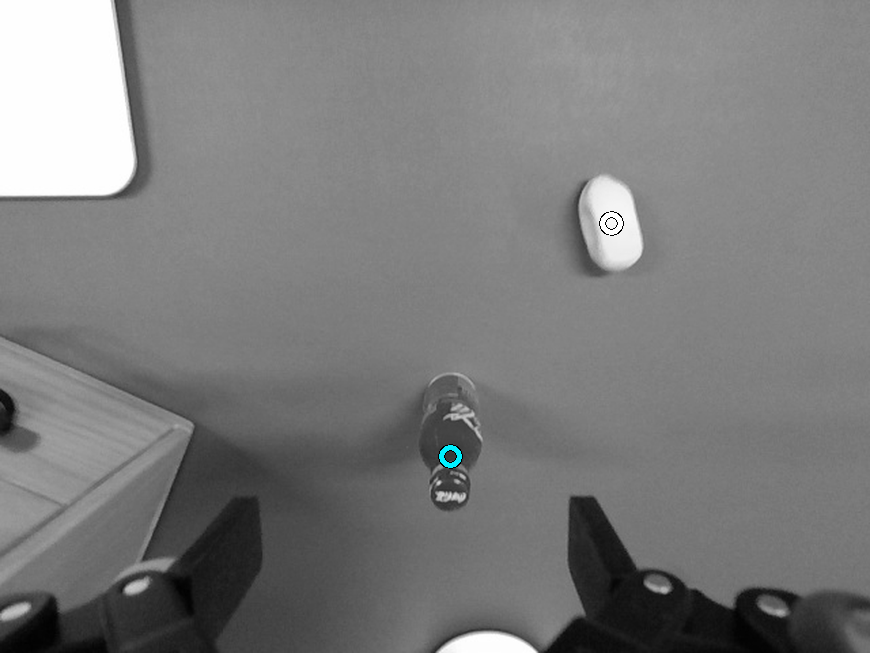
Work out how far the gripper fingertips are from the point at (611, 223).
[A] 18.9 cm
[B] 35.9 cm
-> B
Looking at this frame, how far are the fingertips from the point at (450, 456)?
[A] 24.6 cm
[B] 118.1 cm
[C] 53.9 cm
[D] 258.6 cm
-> A
